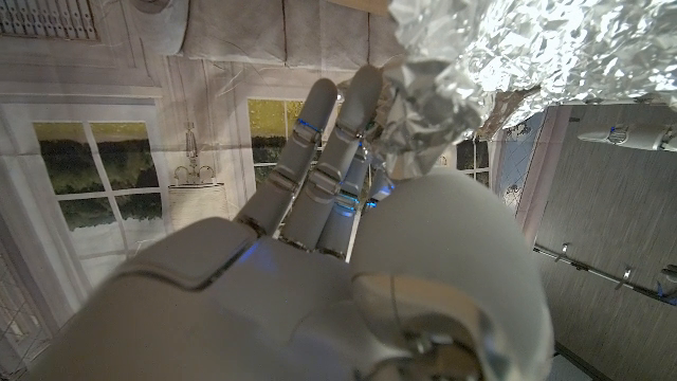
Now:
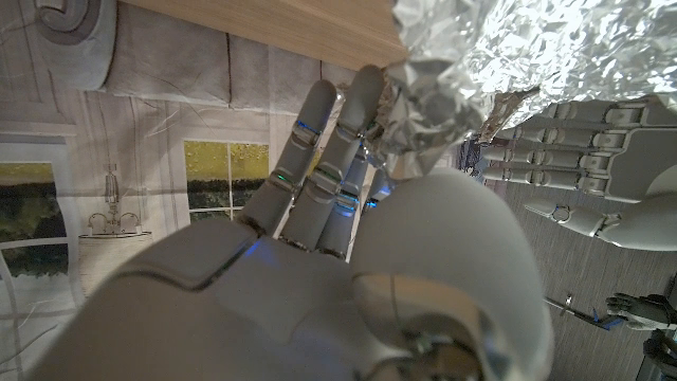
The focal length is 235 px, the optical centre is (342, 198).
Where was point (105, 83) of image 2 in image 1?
[182, 47]
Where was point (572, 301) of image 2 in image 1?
[632, 274]
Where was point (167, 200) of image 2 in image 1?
[236, 154]
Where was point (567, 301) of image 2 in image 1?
[625, 274]
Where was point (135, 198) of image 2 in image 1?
[210, 152]
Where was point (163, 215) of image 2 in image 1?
[233, 168]
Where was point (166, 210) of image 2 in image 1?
[235, 163]
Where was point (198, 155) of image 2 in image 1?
[259, 112]
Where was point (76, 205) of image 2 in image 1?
[165, 159]
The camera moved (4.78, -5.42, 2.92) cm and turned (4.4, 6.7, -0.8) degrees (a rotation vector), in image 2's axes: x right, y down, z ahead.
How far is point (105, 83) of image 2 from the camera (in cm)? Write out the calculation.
Same point in image 1: (182, 47)
Lens distortion: small, but non-square pixels can throw off triangulation
Estimated depth ≈ 38.2 cm
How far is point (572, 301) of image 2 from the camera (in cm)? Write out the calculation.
Same point in image 1: (632, 274)
Lens distortion: small, but non-square pixels can throw off triangulation
Estimated depth ≈ 136.8 cm
